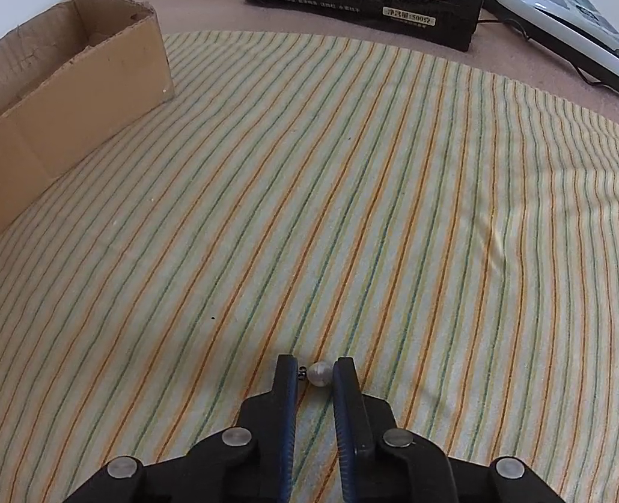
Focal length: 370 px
Does the pearl earring near 318,373 lie beyond 5 centimetres of the camera? True or false? True.
Estimate how far the pearl earring near 318,373 lies from point 254,198 in the physical scene. Write numbers in words. Eight centimetres.
Point 503,305 or point 254,198: which one is nearer the camera? Point 503,305.
